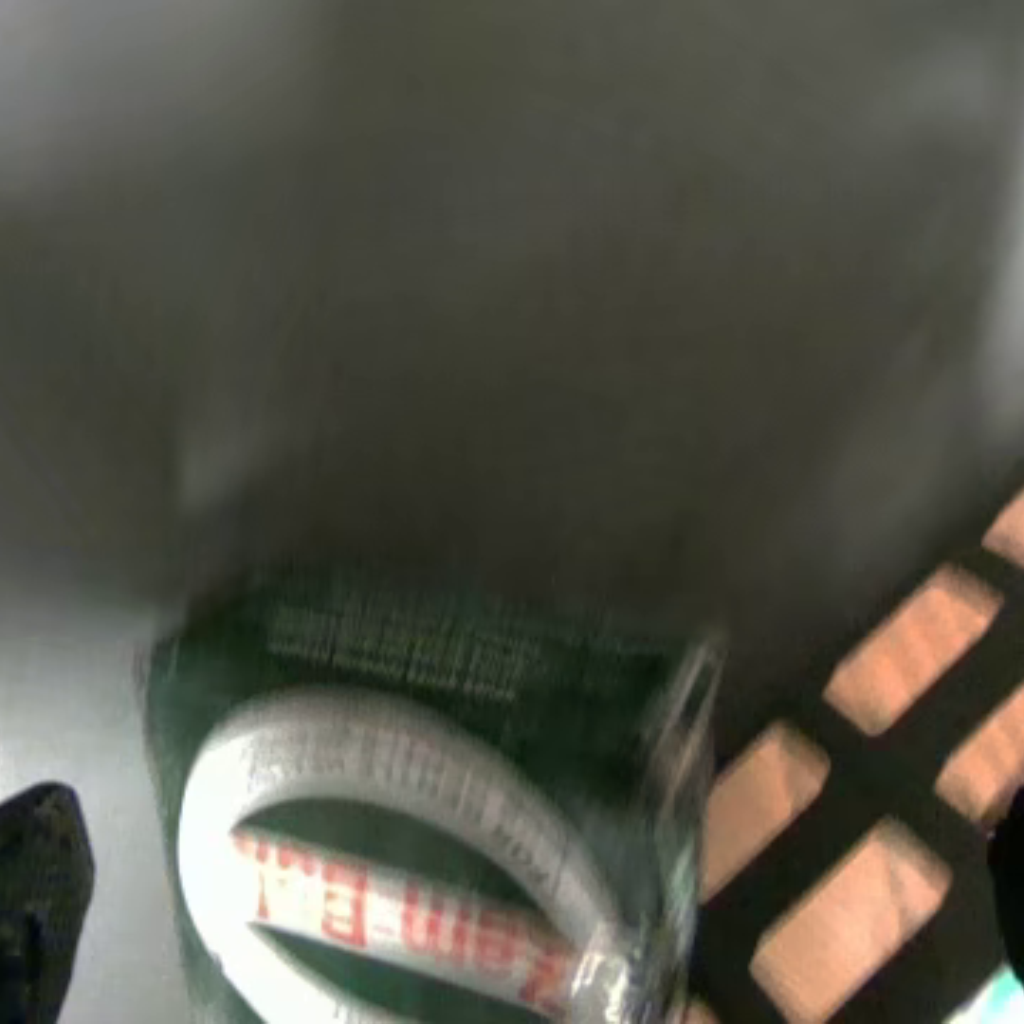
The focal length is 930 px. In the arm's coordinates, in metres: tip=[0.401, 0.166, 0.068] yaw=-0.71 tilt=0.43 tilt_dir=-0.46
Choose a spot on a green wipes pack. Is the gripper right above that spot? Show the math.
Green wipes pack: pixel (428, 749)
Spot straight below the gripper: (525, 841)
Error right in the image ~ -0.007 m
Error up in the image ~ 0.008 m
Image right, in the arm's axes = (cos(yaw), sin(yaw)) = (cos(-0.71), sin(-0.71)) = (0.758, -0.652)
Image up, in the arm's axes = (-sin(yaw), cos(yaw)) = (0.652, 0.758)
Move = error right * image right + error up * image up = -0.007 * (0.758, -0.652) + 0.008 * (0.652, 0.758) = (0.000, 0.011) m
New position = tip + move = (0.401, 0.166) + (0.000, 0.011) = (0.401, 0.177) m
Distance to move = sqrt(0.000**2 + 0.011**2) = 0.011 m
Lined up (within 0.02 m)? 0.011 < 0.02, so yes
